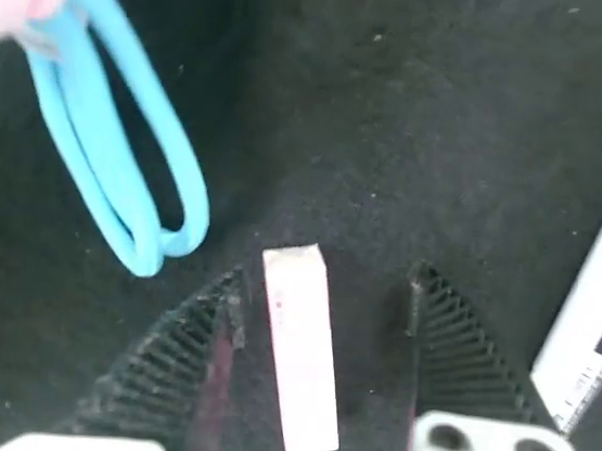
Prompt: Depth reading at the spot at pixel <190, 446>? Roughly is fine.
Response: 8 cm or so.

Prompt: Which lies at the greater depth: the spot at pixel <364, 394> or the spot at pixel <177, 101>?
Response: the spot at pixel <364, 394>

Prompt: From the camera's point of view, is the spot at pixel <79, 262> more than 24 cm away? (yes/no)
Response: No

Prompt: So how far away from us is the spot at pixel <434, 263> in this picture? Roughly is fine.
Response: That's 15 cm.

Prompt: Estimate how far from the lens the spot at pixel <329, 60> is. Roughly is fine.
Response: Roughly 13 cm.

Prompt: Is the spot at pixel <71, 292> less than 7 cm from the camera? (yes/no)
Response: No

